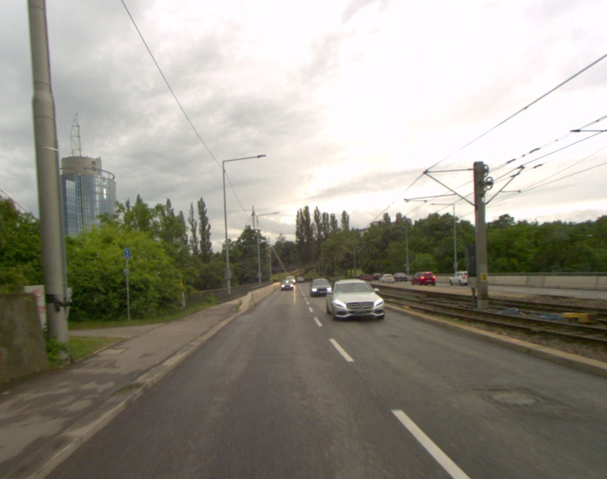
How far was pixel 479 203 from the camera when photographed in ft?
65.5

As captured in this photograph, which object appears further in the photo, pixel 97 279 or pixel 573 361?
pixel 97 279

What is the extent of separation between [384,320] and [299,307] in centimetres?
819

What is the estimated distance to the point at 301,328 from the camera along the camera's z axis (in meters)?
13.7

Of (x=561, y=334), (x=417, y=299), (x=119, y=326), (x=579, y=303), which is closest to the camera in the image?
(x=561, y=334)

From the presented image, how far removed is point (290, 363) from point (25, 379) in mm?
4616

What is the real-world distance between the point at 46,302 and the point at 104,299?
789 centimetres

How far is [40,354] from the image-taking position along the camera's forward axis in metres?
6.56

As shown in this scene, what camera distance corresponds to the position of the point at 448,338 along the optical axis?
10.8 metres

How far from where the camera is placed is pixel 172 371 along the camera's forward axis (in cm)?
755

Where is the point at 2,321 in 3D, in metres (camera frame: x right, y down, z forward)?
(-4.52, 1.21, 5.81)

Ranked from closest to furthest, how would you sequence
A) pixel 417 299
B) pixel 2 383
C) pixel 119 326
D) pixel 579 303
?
pixel 2 383, pixel 119 326, pixel 579 303, pixel 417 299

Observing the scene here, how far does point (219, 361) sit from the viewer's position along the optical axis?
8759 millimetres

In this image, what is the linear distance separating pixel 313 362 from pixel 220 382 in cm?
206

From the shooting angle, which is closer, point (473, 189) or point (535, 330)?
point (535, 330)

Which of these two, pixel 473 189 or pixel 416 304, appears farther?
pixel 416 304

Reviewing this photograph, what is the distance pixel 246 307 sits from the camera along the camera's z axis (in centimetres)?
2307

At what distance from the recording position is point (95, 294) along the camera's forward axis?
50.0 feet

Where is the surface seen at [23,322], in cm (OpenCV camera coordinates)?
(-453, 131, 630)

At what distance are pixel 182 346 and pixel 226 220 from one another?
2235cm

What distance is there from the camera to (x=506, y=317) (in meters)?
15.6

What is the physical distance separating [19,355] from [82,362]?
1.76 meters

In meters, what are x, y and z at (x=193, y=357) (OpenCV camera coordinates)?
(-2.53, 2.67, 9.16)
